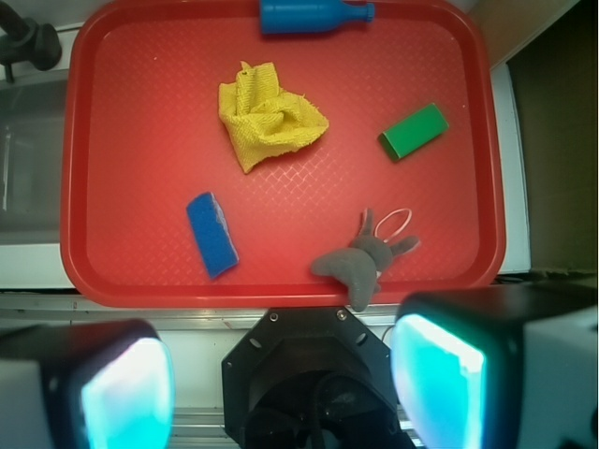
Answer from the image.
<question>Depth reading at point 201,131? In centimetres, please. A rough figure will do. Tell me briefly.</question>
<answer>The camera is separated from point 201,131 by 30 centimetres.</answer>
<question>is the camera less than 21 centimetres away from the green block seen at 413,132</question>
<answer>No.</answer>
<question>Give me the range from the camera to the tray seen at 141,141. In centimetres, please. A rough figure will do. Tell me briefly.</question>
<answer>The estimated depth of the tray seen at 141,141 from the camera is 30 centimetres.</answer>
